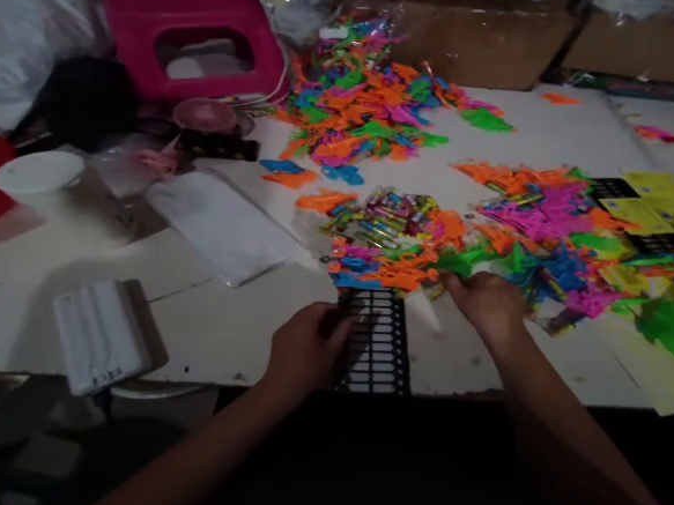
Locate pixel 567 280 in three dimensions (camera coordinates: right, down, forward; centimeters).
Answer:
(29.9, 4.8, 46.1)

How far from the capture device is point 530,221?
530mm

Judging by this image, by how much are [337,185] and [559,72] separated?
692 millimetres

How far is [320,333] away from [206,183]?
37.8 centimetres

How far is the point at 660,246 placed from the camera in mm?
515

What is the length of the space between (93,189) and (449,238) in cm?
45.3

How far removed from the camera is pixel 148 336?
466 millimetres

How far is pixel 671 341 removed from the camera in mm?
441

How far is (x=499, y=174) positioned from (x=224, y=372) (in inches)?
21.76

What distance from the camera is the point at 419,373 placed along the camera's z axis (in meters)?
0.44

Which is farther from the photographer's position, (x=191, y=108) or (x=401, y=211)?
(x=191, y=108)

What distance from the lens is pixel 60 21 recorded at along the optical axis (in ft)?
1.96

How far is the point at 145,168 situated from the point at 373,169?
37.1 cm

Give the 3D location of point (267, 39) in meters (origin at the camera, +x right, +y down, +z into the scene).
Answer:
(-0.127, -0.516, 0.616)

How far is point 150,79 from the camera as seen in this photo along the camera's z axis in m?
0.61

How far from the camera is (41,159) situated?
0.41 meters

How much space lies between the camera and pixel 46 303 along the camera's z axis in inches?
19.24

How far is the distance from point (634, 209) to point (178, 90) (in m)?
0.84

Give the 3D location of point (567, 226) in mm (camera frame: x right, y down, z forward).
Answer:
(348, -53, 522)

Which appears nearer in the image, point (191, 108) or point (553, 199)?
point (553, 199)

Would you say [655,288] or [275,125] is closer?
[655,288]
